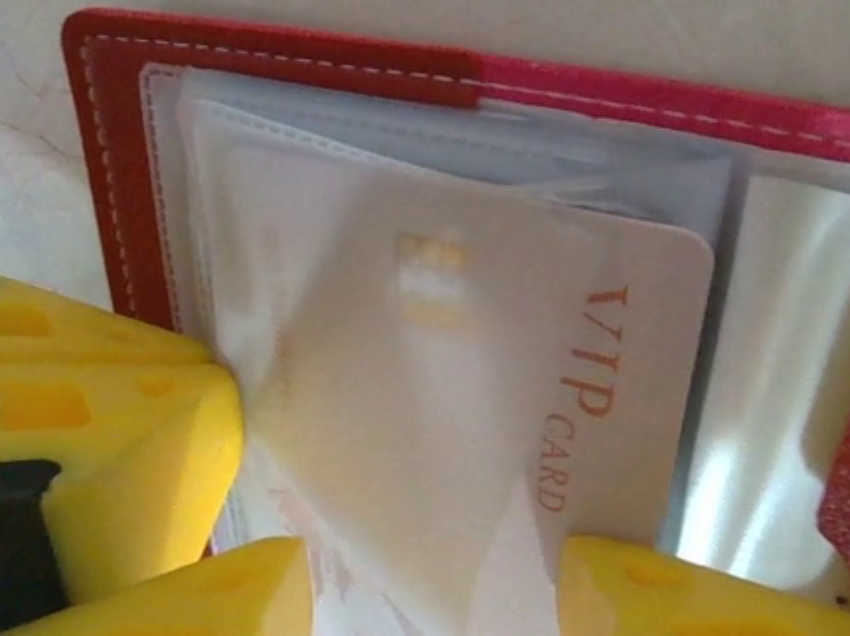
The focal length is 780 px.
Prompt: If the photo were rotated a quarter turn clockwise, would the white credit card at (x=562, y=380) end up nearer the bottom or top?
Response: bottom

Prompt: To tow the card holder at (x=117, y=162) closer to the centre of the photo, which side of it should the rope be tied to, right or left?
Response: right

